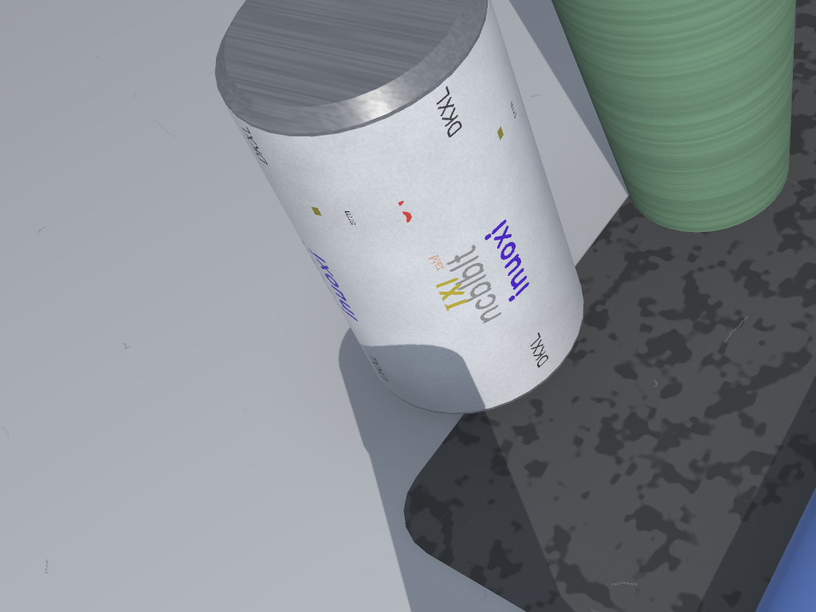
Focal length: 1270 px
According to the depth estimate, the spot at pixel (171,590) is 36cm from the camera.
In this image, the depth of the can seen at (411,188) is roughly 29cm.
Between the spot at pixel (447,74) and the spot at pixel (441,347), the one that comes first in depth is the spot at pixel (447,74).
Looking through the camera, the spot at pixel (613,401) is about 35cm away.
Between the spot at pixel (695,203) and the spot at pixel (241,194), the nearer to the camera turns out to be the spot at pixel (695,203).
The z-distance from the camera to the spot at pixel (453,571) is 33cm.
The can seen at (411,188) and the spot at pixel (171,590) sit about 14cm from each other.
